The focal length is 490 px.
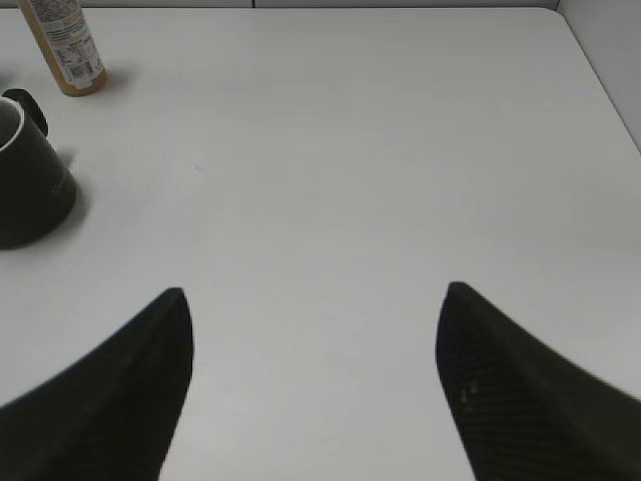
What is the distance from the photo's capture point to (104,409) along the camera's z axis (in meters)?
0.07

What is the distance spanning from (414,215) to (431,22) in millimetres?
307

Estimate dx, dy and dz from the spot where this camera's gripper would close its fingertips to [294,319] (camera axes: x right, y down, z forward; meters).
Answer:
(-0.019, 0.045, 0.234)

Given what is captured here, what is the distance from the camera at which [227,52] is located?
1.867 ft

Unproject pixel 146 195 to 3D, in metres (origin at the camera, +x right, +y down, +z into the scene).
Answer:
(-0.154, -0.023, 0.432)

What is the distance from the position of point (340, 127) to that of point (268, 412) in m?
0.28

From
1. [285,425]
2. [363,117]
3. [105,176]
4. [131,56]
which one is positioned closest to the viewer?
[285,425]

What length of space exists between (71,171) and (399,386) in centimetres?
34.4

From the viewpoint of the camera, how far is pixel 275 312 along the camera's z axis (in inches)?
14.14

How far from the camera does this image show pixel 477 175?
0.44 metres

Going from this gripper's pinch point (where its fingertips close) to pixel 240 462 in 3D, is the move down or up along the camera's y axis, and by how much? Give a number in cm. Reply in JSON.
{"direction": "down", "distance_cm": 11.9}

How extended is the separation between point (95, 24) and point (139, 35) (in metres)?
0.07

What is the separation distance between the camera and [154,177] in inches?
17.52

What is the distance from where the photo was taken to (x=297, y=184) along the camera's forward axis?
43.7 centimetres

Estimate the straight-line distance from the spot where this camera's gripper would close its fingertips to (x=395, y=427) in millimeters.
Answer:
218

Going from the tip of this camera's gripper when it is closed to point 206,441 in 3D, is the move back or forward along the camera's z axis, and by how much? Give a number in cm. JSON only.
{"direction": "forward", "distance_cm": 18.4}

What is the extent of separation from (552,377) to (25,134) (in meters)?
0.38

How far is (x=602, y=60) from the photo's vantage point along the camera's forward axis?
521 mm

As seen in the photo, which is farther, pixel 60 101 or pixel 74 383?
pixel 60 101

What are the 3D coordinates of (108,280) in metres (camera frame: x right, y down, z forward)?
(-0.164, 0.044, 0.378)

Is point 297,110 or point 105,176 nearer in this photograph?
point 105,176

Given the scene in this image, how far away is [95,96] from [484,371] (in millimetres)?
530

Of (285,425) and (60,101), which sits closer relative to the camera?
(285,425)

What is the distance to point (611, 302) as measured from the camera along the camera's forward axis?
0.36 meters

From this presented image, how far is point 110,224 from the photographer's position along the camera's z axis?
0.41 meters

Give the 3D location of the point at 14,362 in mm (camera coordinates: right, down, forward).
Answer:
(-210, 96, 338)

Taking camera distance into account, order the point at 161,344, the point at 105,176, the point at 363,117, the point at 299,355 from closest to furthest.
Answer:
the point at 161,344
the point at 299,355
the point at 105,176
the point at 363,117
